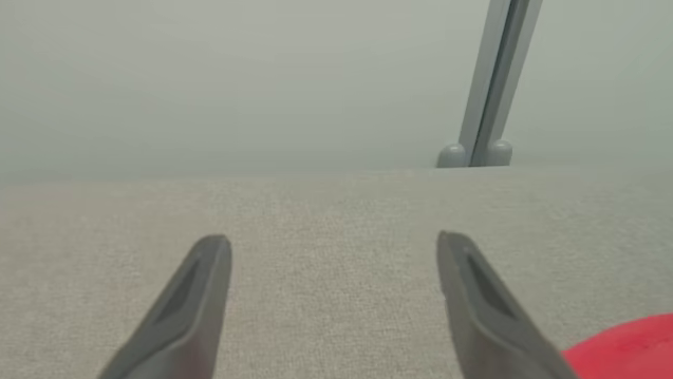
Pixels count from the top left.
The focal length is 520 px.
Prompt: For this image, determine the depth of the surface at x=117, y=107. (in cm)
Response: roughly 62.9 cm

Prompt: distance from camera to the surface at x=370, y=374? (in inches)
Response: roughly 9.9 in

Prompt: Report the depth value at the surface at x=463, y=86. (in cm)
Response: roughly 70.7 cm

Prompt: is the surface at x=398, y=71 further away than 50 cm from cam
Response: yes

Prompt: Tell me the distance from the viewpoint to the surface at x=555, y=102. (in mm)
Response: roughly 756 mm

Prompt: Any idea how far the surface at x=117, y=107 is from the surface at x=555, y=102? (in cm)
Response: roughly 59.6 cm

